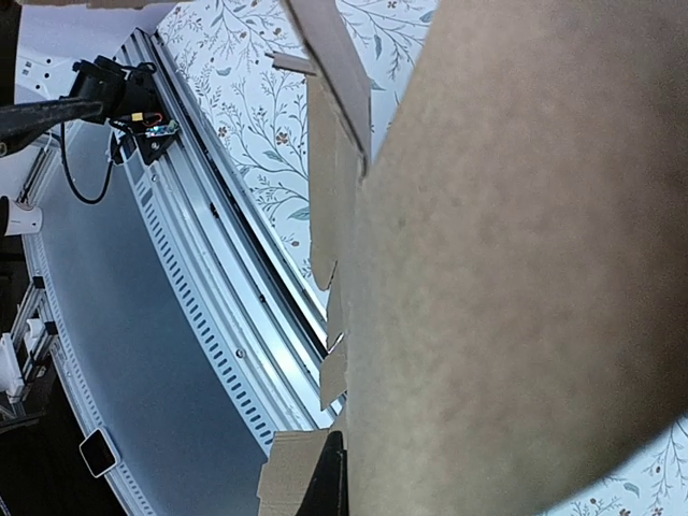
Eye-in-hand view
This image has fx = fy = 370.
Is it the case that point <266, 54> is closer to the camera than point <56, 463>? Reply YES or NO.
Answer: YES
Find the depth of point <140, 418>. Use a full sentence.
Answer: The camera is separated from point <140, 418> by 47.8 cm.
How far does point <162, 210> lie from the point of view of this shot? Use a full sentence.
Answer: The camera sees point <162, 210> at a depth of 45.9 cm.
